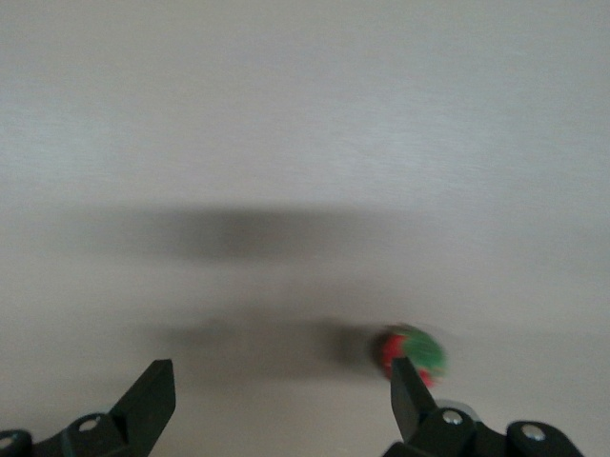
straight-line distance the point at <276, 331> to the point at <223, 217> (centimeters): 7
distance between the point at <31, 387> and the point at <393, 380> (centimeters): 22
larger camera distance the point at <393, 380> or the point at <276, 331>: point at <276, 331>
